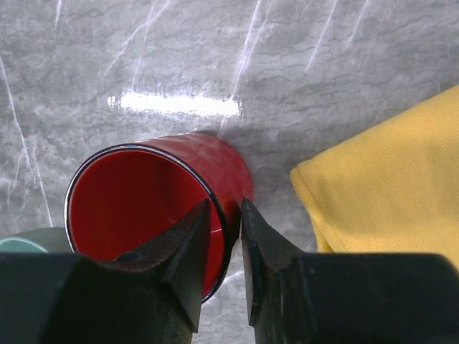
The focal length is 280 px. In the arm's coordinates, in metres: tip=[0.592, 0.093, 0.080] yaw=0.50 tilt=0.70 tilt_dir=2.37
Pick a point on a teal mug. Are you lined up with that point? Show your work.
Teal mug: at (41, 240)
Going straight down, the gripper lands at: (242, 186)
Gap right in the image ≈ -0.133 m
Gap up in the image ≈ -0.039 m
Image right, in the arm's axes = (cos(yaw), sin(yaw)) = (cos(0.50), sin(0.50)) = (0.878, 0.479)
Image up, in the arm's axes = (-sin(yaw), cos(yaw)) = (-0.479, 0.878)
Move = gap right * image right + gap up * image up = -0.133 * (0.878, 0.479) + (-0.039) * (-0.479, 0.878) = (-0.098, -0.098) m
Goal = tip + move = (0.592, 0.093) + (-0.098, -0.098) = (0.494, -0.005) m
Distance to move = sqrt((-0.098)^2 + (-0.098)^2) = 0.139 m
Lined up (within 0.02 m)? 0.139 >= 0.02, so no
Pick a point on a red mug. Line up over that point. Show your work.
Red mug: at (136, 188)
Going straight down, the gripper lands at: (242, 186)
Gap right in the image ≈ -0.065 m
Gap up in the image ≈ 0.000 m
Image right, in the arm's axes = (cos(yaw), sin(yaw)) = (cos(0.50), sin(0.50)) = (0.878, 0.479)
Image up, in the arm's axes = (-sin(yaw), cos(yaw)) = (-0.479, 0.878)
Move = gap right * image right + gap up * image up = -0.065 * (0.878, 0.479) + 0.000 * (-0.479, 0.878) = (-0.057, -0.031) m
Goal = tip + move = (0.592, 0.093) + (-0.057, -0.031) = (0.535, 0.062) m
Distance to move = sqrt((-0.057)^2 + (-0.031)^2) = 0.065 m
Lined up already (within 0.02 m)? 0.065 >= 0.02, so no
